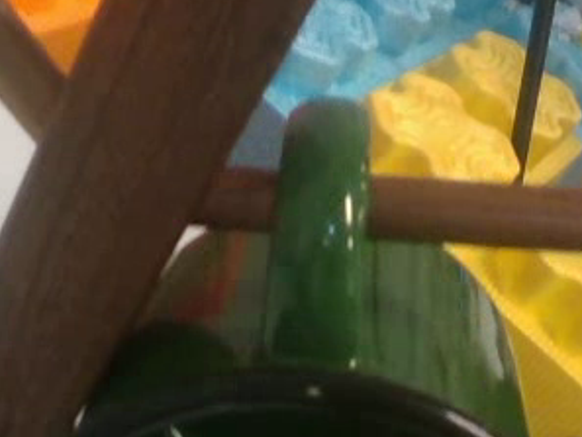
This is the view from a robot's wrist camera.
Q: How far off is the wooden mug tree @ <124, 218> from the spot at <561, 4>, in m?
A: Approximately 1.062 m.
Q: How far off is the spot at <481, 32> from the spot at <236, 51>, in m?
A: Approximately 0.908 m.
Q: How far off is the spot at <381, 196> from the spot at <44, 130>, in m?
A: Approximately 0.046 m.
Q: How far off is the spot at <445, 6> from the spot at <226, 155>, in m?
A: Approximately 0.902 m.
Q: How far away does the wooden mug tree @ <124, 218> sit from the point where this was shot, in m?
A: Approximately 0.163 m.
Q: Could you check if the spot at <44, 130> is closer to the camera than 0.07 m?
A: No.
